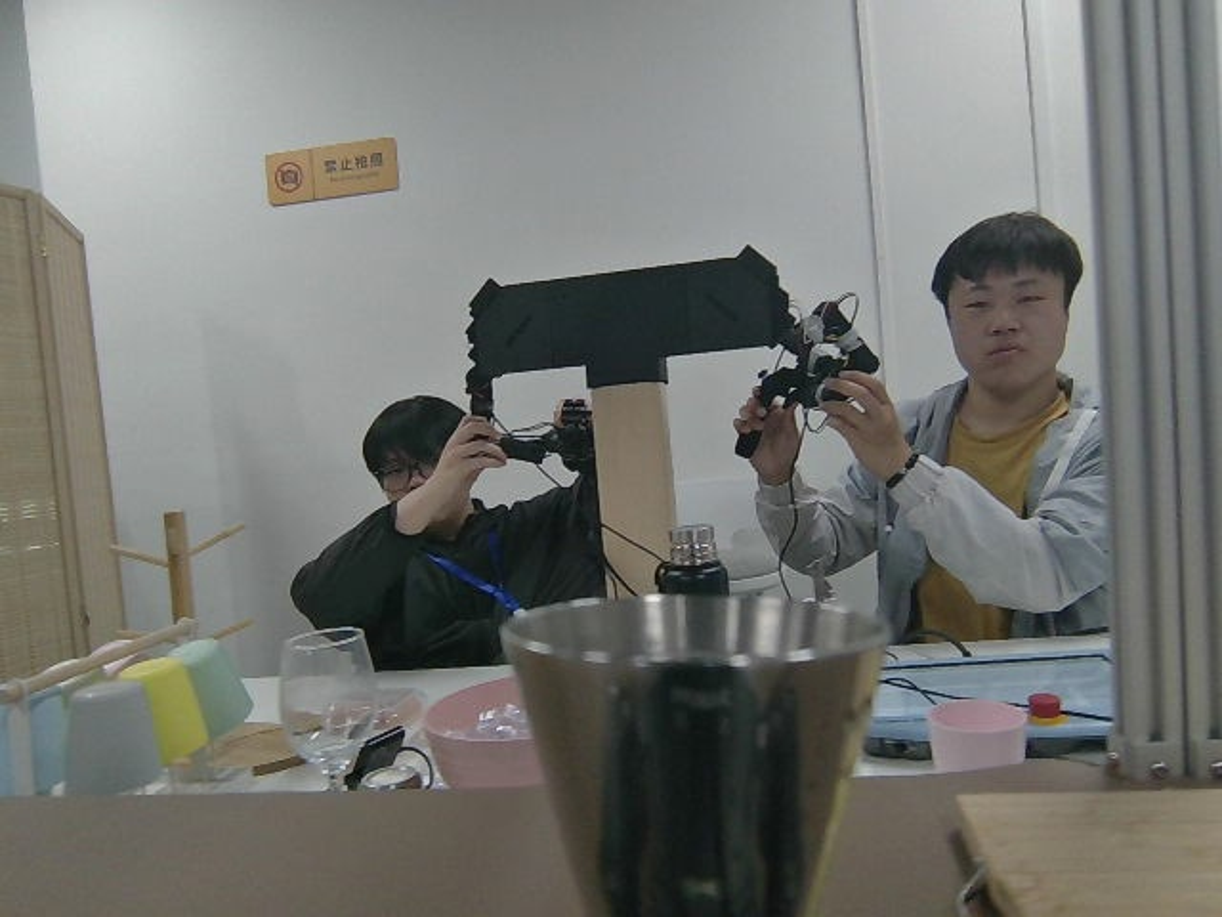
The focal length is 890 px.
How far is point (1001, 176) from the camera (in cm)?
231.2
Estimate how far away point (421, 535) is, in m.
1.433
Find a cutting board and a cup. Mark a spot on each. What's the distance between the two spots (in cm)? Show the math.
Cutting board: at (1117, 851), depth: about 41.9 cm
Cup: at (978, 734), depth: about 68.6 cm
Gap in the image plane: about 5.0 cm
Depth gap = 68.6 - 41.9 = 26.7 cm
Distance = sqrt(gap in the image plane^2 + depth gap^2) = sqrt(5.0^2 + 26.7^2) = 27.2 cm
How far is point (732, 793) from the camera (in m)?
0.203
